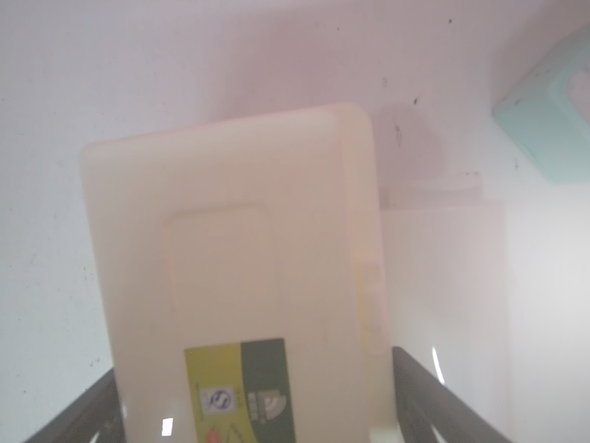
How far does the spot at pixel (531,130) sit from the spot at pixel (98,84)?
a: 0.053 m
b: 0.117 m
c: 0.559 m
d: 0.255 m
d
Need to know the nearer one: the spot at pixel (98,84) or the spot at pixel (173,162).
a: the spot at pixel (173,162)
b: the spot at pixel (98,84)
a
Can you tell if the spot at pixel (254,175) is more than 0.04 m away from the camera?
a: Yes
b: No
a
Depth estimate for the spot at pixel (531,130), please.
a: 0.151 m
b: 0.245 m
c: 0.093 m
a
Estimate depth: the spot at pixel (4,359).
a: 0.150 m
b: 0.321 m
a
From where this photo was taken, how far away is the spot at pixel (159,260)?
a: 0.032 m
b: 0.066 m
b
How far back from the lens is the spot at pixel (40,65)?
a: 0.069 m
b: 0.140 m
b
